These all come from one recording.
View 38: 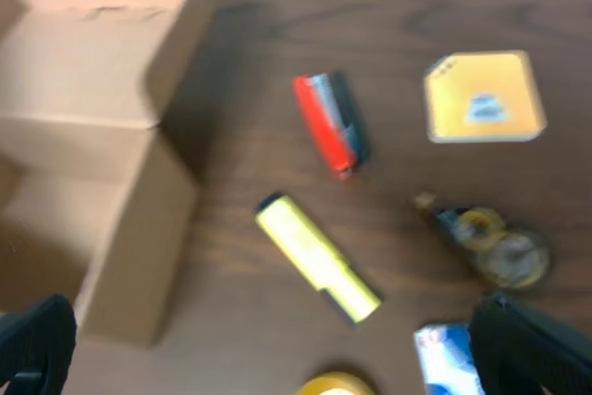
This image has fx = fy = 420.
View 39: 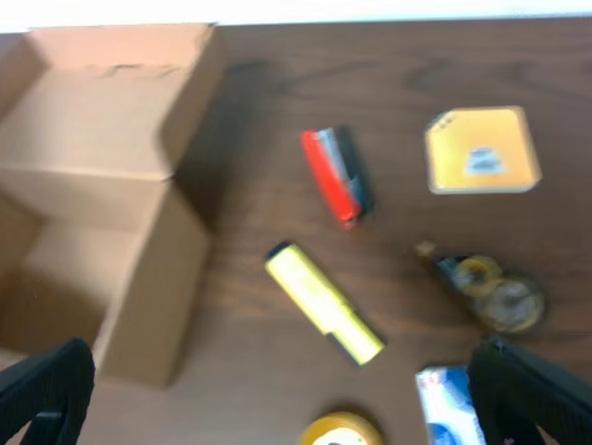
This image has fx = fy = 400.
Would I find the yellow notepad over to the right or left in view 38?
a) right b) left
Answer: a
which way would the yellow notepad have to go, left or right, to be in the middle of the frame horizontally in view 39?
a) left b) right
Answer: a
